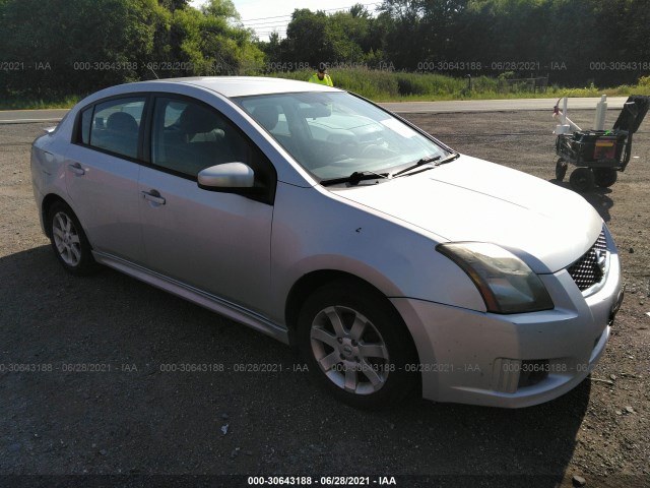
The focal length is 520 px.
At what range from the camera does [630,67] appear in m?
48.2

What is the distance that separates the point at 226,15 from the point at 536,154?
51.0 metres

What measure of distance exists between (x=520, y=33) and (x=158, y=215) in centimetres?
6248

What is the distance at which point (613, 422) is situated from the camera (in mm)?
2656

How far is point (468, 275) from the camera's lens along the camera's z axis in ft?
7.57

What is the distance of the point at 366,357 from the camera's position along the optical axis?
2.66 m

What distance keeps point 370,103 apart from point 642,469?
3.08 meters

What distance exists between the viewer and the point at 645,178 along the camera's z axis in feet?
26.0

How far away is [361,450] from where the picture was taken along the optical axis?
251cm

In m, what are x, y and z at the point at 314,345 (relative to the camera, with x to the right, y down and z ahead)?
(-0.06, 0.55, 2.86)

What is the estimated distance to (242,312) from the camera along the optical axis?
3168 millimetres

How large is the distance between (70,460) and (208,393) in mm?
763

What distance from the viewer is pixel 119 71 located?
109 ft

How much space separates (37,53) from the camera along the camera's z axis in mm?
31578

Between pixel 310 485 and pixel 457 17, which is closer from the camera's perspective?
pixel 310 485

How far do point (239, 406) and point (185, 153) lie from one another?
1.64 metres

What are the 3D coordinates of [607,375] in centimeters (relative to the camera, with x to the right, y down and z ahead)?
(165, 77, 305)

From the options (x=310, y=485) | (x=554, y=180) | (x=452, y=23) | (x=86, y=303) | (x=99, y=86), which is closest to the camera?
(x=310, y=485)

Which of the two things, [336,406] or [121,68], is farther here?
[121,68]

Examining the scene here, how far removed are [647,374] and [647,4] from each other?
5827 cm

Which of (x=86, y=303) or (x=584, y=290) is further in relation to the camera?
(x=86, y=303)

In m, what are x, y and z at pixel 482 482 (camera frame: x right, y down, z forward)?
(0.70, 1.05, 2.30)

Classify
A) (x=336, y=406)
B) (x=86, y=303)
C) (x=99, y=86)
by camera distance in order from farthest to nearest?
(x=99, y=86) > (x=86, y=303) > (x=336, y=406)
